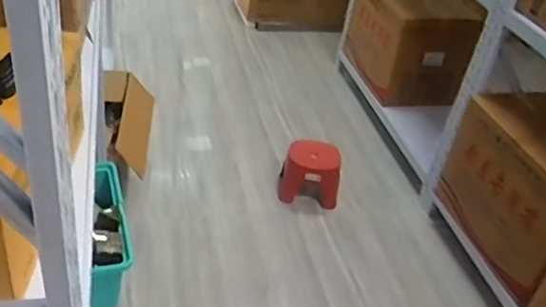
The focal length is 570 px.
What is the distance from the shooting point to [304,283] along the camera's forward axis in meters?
2.089

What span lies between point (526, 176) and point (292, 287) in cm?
86.5

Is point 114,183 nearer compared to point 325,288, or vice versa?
point 114,183

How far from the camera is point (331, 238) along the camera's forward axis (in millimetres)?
2327

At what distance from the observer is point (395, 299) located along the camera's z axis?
216.4 cm

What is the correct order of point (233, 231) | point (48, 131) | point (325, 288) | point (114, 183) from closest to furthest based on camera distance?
1. point (48, 131)
2. point (114, 183)
3. point (325, 288)
4. point (233, 231)

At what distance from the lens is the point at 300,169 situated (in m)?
2.506

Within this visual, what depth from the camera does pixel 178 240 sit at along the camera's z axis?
2.304 m

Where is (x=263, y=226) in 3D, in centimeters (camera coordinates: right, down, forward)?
(-4.8, 30.3, 240.3)

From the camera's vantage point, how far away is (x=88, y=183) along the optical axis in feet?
3.287

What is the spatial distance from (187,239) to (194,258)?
8.7 centimetres

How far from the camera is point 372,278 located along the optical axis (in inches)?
87.00

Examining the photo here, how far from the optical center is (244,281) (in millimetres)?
2185

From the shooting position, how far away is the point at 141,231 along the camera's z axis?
221.8cm

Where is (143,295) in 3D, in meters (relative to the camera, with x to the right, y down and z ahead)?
(-0.443, 0.477, 1.931)

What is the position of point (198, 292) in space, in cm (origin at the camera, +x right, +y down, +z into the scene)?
(-28.3, 51.5, 214.2)

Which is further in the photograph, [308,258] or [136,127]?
[136,127]

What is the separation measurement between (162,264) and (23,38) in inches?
75.07

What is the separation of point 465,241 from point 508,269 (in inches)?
10.26

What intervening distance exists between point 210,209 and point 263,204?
235 millimetres

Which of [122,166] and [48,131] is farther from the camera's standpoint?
[122,166]

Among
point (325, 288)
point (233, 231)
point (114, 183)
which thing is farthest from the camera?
point (233, 231)

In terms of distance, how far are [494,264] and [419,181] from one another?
689 millimetres
